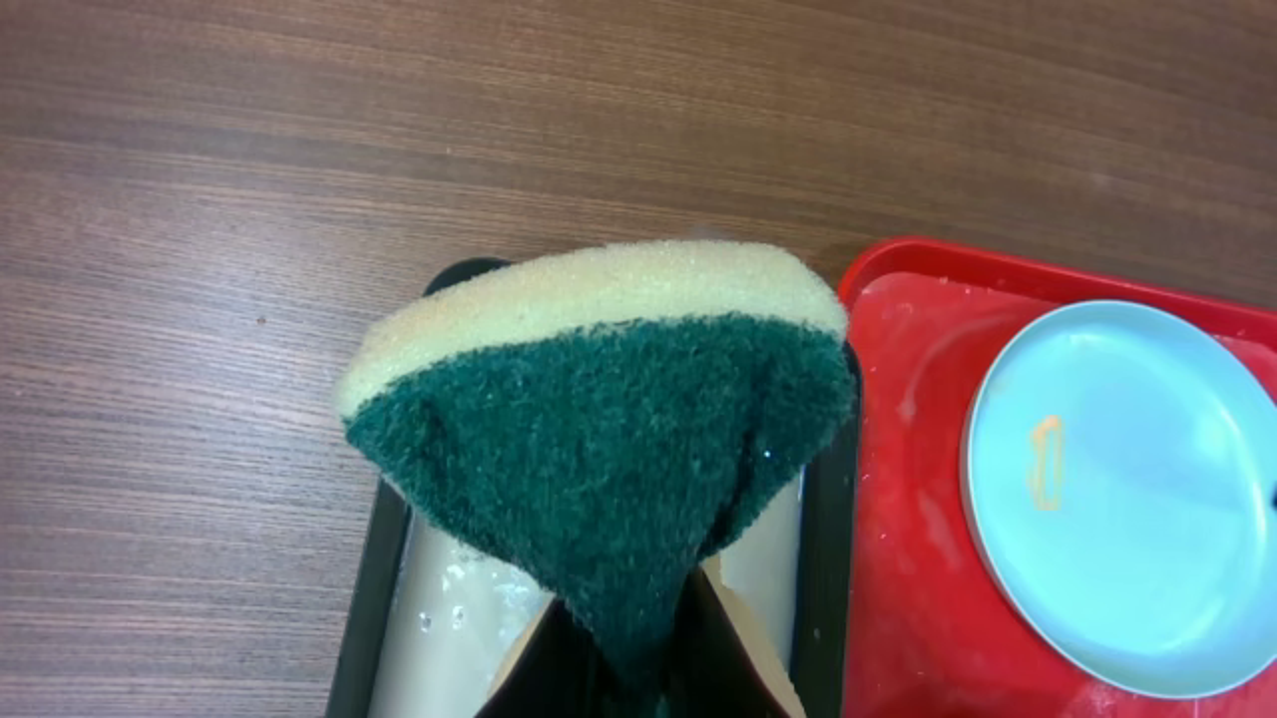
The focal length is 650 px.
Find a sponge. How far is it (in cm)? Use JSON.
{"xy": [591, 399], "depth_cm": 5.7}
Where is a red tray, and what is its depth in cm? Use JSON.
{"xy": [946, 655], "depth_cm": 29.4}
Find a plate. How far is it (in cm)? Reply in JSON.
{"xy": [1120, 465], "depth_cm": 32.6}
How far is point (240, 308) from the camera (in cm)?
28.6
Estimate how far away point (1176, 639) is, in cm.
30.5
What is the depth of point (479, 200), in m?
0.315
